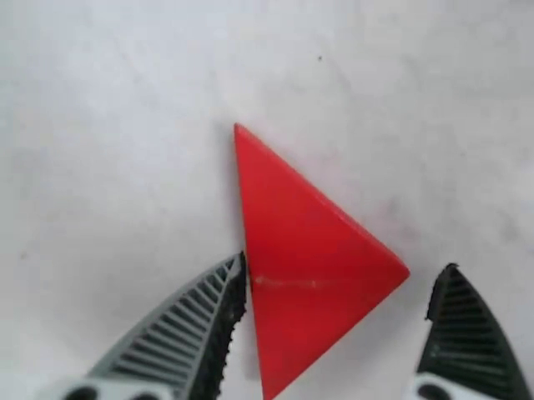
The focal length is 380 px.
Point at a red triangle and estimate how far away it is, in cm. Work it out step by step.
Location: (321, 272)
Edge pixels: (249, 262), (384, 246)
Apparent size = √((384 - 249)² + (262 - 246)²) = 136 px
Actual size ≈ 4.1 cm
Distance = focal length × actual size / apparent size = 380 × 4.1 / 136 = 11.5 cm
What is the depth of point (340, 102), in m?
0.098
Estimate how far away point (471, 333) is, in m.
0.090
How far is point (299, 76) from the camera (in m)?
0.096
